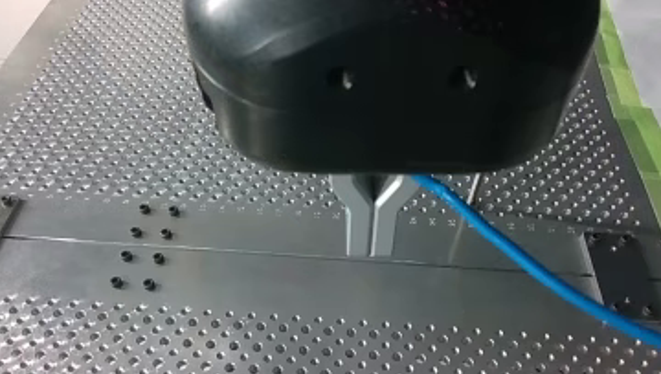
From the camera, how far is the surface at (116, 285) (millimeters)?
509 millimeters.
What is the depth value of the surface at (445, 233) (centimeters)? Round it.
56 centimeters.
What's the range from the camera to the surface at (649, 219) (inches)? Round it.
23 inches.
